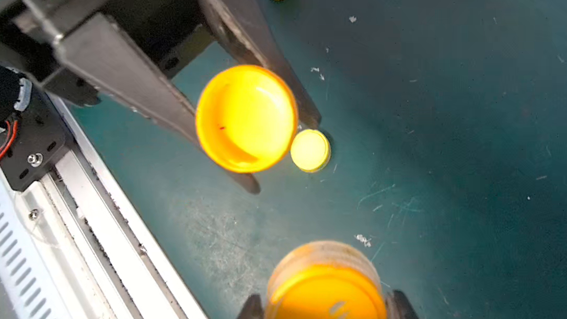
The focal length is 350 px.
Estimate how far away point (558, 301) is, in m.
0.245
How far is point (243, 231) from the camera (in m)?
0.301
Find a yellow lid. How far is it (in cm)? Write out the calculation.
Pixel: (309, 149)
Edge pixels: (296, 164), (324, 136)
Size in pixels = √((324 − 296)² + (164 − 136)²) = 40 px
Physical size ≈ 3.3 cm
Depth = focal length × physical size / size in pixels = 350 × 3.3 / 40 = 28.9 cm
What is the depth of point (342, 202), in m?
0.293
